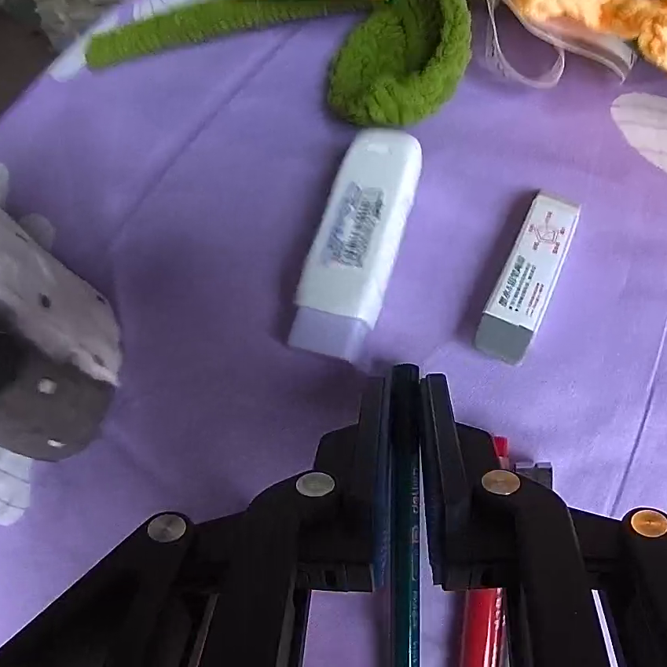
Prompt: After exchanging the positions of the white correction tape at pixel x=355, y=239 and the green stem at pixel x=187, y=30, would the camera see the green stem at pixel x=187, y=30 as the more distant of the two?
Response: No.

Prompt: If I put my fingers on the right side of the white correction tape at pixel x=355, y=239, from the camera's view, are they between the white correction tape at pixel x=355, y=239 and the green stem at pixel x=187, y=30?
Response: No.

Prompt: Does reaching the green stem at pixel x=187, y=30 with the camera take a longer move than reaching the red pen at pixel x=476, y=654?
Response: Yes.

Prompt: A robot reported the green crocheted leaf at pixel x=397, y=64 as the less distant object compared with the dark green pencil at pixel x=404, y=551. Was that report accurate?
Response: No.

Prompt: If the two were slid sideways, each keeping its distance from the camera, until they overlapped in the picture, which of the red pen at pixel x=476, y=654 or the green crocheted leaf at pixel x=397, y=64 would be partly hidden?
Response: The green crocheted leaf.

